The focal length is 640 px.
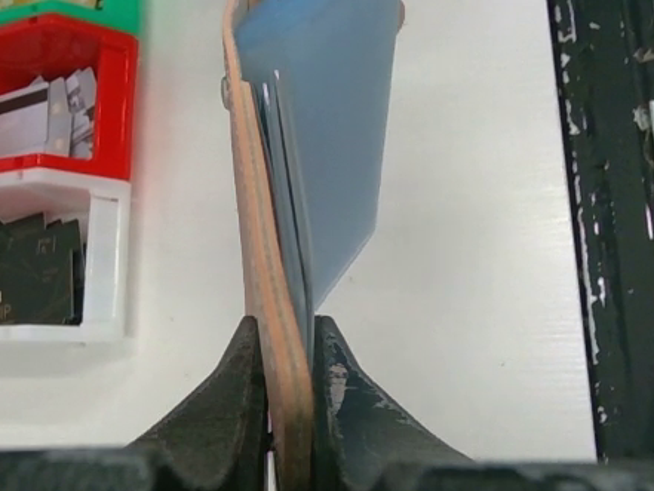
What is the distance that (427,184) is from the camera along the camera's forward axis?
0.437m

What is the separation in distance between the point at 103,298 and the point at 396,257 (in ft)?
0.681

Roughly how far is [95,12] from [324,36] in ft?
1.379

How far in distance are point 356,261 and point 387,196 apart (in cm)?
5.0

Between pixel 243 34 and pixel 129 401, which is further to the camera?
pixel 129 401

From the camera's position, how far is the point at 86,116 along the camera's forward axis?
1.673 feet

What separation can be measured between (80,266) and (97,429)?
0.123 m

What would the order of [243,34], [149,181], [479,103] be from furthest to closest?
[149,181]
[479,103]
[243,34]

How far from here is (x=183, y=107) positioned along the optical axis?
507mm

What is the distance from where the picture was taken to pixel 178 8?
0.528 m

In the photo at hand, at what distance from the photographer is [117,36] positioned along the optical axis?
19.38 inches

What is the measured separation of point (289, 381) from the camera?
0.101 meters

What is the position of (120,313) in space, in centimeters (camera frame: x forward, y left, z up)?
(45.2, 14.8, -4.9)

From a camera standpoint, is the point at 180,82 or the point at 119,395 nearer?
the point at 119,395

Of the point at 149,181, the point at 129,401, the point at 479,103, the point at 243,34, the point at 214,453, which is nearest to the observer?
the point at 214,453

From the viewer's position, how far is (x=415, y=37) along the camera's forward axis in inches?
18.18

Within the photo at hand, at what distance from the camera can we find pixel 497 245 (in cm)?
41.7

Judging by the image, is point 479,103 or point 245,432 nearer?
point 245,432

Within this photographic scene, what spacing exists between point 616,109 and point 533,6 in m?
0.092

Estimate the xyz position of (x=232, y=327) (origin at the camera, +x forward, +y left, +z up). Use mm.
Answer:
(457, 68, -58)

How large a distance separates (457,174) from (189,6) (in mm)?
266

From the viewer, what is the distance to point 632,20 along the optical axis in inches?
16.57

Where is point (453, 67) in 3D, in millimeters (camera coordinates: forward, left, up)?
(450, -87, 123)
